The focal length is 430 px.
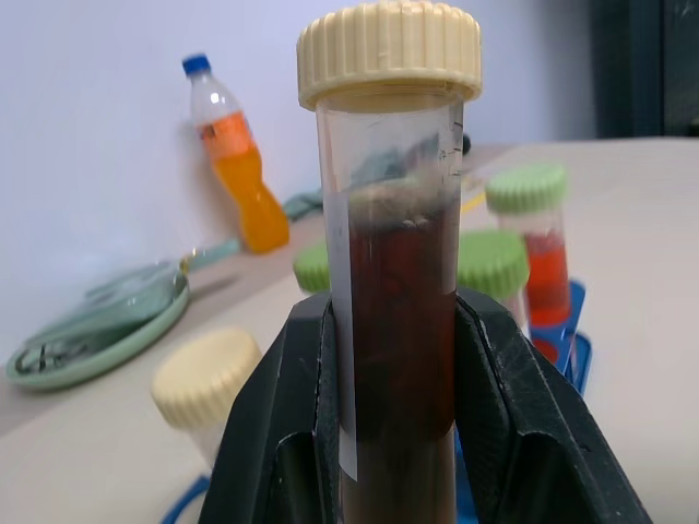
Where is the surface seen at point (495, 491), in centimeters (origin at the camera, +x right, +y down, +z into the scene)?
(2.1, 3.4, 6.4)

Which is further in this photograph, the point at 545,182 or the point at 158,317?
the point at 158,317

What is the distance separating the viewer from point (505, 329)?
2.88 inches

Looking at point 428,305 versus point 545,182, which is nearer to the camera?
point 428,305

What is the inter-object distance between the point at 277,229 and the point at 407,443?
1.697ft

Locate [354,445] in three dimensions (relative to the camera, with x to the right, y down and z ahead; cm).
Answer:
(0.0, 3.6, 8.5)

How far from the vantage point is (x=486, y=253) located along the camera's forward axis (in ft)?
0.467

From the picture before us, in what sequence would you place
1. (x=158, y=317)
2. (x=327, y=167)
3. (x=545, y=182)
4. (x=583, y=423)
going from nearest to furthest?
(x=583, y=423)
(x=327, y=167)
(x=545, y=182)
(x=158, y=317)

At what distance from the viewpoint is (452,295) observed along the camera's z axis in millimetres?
81

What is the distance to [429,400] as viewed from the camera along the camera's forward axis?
80mm

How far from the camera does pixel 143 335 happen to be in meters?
0.423

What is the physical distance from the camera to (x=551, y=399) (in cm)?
6.1

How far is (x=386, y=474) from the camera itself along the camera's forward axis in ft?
0.275

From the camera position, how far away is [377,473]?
84mm

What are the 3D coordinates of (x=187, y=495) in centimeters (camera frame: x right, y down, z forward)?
(-7.4, 10.5, 19.3)

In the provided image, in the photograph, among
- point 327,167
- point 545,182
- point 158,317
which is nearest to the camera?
point 327,167

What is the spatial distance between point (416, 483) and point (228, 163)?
1.670 feet

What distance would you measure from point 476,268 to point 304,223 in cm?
52.5

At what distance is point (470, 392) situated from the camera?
0.073m

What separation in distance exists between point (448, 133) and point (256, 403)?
0.054 meters

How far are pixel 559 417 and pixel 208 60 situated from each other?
1.857ft

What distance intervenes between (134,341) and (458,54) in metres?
0.432

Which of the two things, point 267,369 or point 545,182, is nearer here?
point 267,369
